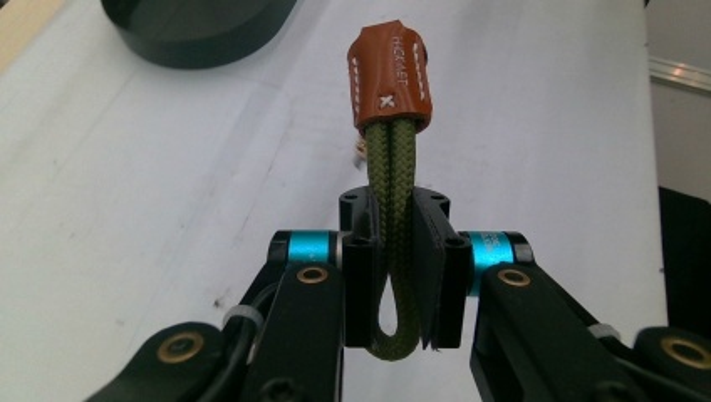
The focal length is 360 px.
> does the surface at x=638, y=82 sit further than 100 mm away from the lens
yes
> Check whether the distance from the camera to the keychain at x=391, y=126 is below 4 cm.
no
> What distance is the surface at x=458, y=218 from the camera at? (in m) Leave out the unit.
0.237
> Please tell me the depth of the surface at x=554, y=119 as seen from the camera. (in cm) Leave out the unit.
27.2
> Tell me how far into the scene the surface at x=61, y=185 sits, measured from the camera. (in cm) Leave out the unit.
24.7
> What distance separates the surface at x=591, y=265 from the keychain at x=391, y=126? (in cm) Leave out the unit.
19.8
